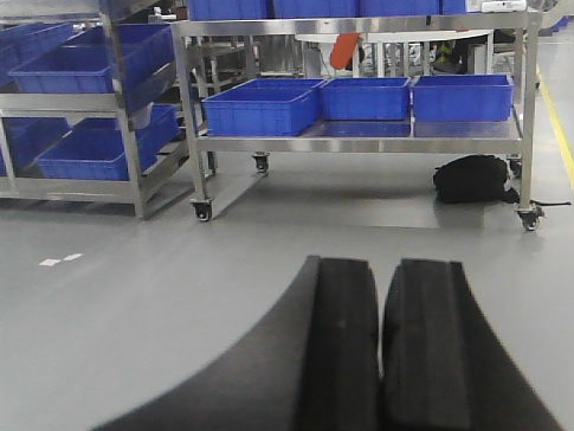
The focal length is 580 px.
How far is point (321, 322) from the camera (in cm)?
9.0
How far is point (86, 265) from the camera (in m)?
2.259
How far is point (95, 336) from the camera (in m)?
1.822
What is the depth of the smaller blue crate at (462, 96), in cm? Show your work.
True span ~ 19.0 cm
Edge pixels: (462, 75), (462, 121)
Span in the image = 121 - 75 = 46 px
Depth = focal length * true span / span in the image = 580 * 19.0 / 46 = 239.6 cm
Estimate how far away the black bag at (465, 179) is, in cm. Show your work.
True span ~ 32.3 cm
Edge pixels: (433, 179), (507, 179)
Span in the image = 507 - 433 = 74 px
Depth = focal length * true span / span in the image = 580 * 32.3 / 74 = 253.2 cm
